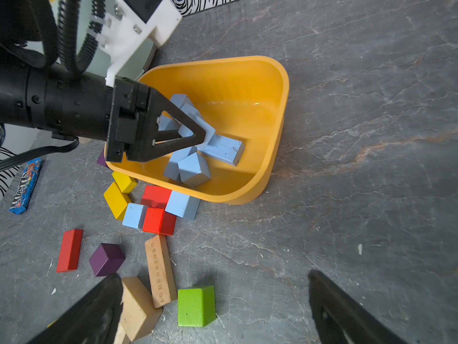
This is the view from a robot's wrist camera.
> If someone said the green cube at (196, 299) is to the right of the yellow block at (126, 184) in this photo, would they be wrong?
no
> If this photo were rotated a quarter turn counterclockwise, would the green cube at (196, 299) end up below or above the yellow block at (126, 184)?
above
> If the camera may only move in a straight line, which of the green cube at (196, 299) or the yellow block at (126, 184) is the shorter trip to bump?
the green cube
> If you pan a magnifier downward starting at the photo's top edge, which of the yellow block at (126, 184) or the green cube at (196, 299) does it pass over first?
the yellow block
